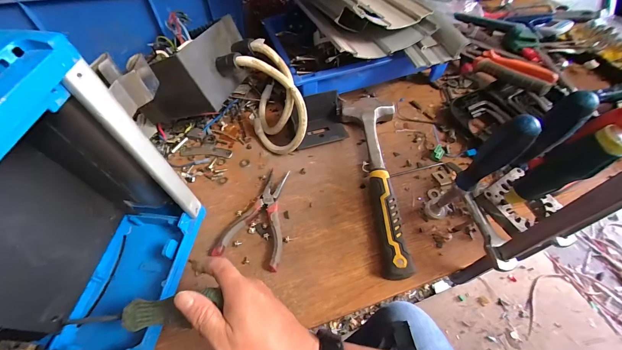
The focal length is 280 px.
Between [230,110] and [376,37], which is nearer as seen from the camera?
[376,37]

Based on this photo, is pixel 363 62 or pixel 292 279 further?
pixel 363 62

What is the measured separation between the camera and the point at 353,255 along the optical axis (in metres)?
0.377

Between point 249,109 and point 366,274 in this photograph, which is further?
point 249,109

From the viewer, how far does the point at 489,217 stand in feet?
1.049

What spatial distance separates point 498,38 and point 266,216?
2.158 feet

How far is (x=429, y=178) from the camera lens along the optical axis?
1.454ft

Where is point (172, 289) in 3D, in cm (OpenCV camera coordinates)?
(-16.1, 13.3, 33.1)

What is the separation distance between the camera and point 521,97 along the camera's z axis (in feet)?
1.632

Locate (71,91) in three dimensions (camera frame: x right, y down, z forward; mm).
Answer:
(-171, -60, 203)

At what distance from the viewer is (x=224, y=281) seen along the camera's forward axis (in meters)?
0.261

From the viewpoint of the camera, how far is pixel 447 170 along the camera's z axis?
17.61 inches

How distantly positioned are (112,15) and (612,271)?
5.009 ft

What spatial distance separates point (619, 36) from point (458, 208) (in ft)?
1.829

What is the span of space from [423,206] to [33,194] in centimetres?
45.6

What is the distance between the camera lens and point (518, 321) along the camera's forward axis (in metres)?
0.878

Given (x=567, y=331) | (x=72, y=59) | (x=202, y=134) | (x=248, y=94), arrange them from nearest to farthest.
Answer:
(x=72, y=59)
(x=202, y=134)
(x=248, y=94)
(x=567, y=331)

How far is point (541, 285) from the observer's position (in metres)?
0.914

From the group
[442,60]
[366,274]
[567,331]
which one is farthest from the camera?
[567,331]

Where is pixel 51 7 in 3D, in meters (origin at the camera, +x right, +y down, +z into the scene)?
(-0.409, -0.265, 0.450)

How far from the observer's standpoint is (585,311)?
874 millimetres

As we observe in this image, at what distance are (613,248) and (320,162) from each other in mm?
1167

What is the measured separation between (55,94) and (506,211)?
1.355 ft
